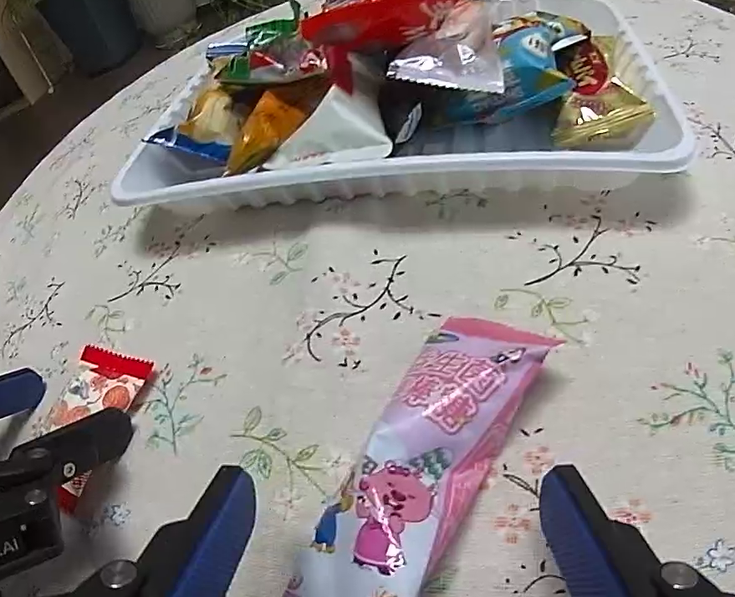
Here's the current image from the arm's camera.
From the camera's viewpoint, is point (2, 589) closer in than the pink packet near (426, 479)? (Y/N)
N.
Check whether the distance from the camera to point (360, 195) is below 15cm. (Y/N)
N.
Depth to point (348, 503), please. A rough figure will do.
Around 13cm.
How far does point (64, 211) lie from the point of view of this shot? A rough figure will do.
Around 31cm.
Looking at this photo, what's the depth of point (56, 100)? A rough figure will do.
Around 219cm.
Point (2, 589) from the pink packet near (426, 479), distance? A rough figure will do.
Around 19cm.
